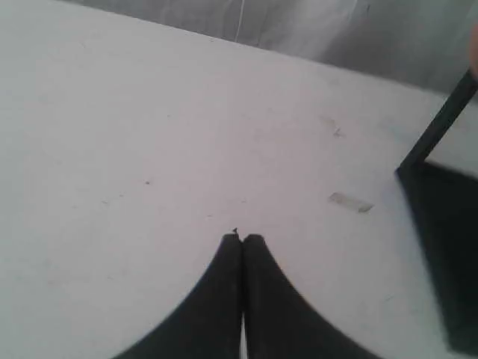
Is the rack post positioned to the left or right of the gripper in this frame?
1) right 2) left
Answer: 1
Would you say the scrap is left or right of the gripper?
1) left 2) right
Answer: 2
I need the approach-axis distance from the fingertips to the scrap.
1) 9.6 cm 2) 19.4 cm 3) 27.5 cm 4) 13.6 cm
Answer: 3
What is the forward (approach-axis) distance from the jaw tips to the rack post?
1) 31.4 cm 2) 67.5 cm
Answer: 1
